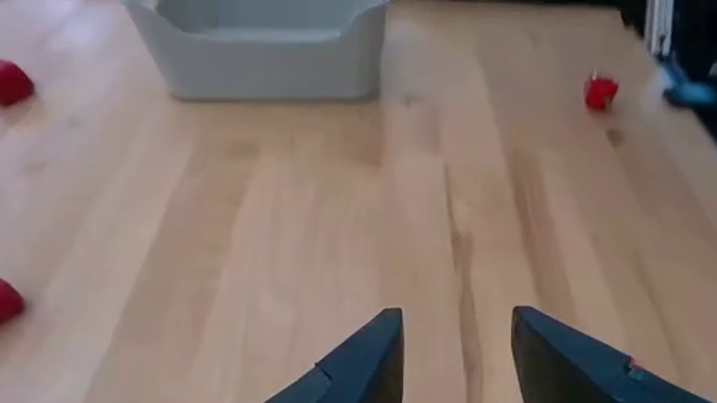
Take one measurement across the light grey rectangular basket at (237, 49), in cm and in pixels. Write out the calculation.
True span ≈ 17.2 cm
Edges: (149, 50), (380, 50)
Apparent span = 380 − 149 = 231 px
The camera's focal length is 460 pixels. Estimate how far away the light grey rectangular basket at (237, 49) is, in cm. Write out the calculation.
Distance from the camera = focal length × true span ÷ apparent span = 460 × 17.2 ÷ 231 = 34.3 cm
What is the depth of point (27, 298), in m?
0.25
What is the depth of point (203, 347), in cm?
23.6
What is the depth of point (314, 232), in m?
0.29
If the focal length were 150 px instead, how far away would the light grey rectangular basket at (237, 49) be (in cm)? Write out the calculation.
Distance from the camera = focal length × true span ÷ apparent span = 150 × 17.2 ÷ 231 = 11.2 cm
